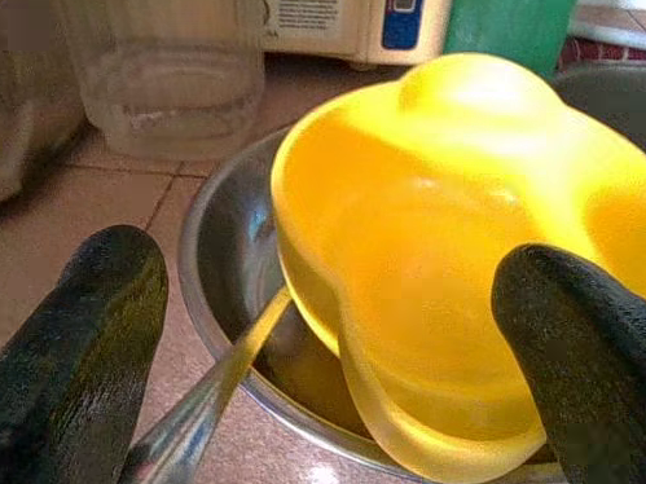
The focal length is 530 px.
For this image, is the camera closer to the surface at column 267, row 143 or not, when compared with the surface at column 559, row 123? Answer yes or no.
no
From this vantage point, how far off is the surface at column 470, row 440? Measure in centimeters.
Relative to the camera, the surface at column 470, row 440 sits at a depth of 10.2 centimetres.
How far is the surface at column 267, row 143 to the surface at column 470, row 440? Measure in centimeters.
The surface at column 267, row 143 and the surface at column 470, row 440 are 15.6 centimetres apart.
Distance of the surface at column 180, row 263 from the lens? Measure in centimeters.
The surface at column 180, row 263 sits 16.5 centimetres from the camera.
Which has the larger depth value, the surface at column 484, row 154 or the surface at column 319, row 319?
Seen from the camera, of the surface at column 484, row 154 and the surface at column 319, row 319 the further one is the surface at column 484, row 154.
How far from the camera would you say the surface at column 106, row 9 is? Measure in centimeters.
In this image, the depth of the surface at column 106, row 9 is roughly 21.5 centimetres.
how far the surface at column 484, row 154 from the surface at column 106, row 9
Measure in centimeters.
Measured point to point, the surface at column 484, row 154 and the surface at column 106, row 9 are 16.5 centimetres apart.
